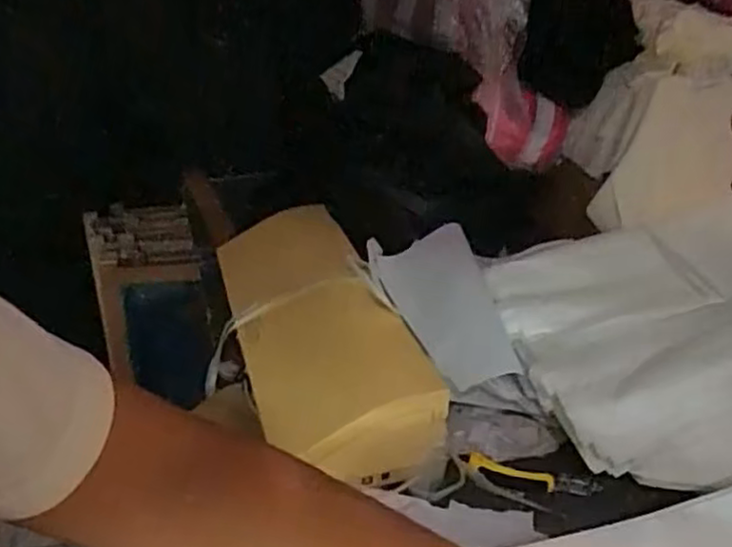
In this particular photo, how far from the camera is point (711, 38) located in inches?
36.82

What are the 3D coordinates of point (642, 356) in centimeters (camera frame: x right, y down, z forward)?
(31.1, 9.4, 79.6)

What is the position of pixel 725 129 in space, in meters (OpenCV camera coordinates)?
(0.502, -0.201, 0.988)

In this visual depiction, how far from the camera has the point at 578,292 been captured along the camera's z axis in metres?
0.916

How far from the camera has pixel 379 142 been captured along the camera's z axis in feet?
3.953

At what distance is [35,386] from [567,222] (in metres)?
0.883

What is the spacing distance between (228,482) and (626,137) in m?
0.838

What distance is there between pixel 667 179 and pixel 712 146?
0.242 feet

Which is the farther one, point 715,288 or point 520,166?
point 520,166

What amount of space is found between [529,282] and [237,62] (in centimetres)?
72.5

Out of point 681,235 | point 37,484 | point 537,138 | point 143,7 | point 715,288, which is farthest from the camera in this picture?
point 143,7

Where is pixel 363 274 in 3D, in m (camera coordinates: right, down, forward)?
(-0.003, 0.002, 0.957)

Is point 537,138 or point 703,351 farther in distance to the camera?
point 537,138

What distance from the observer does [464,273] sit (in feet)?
3.125

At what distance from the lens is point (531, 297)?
90.9 centimetres

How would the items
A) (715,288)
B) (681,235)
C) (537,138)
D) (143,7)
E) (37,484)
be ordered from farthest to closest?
(143,7) > (537,138) > (681,235) > (715,288) > (37,484)

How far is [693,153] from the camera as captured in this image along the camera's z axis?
1011 millimetres

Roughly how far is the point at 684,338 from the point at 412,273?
0.348 metres

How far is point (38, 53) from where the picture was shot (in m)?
1.618

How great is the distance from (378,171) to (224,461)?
0.915 m

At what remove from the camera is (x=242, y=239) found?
47.27 inches

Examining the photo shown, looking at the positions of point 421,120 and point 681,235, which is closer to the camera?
point 681,235

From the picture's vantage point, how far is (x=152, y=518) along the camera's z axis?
352 mm
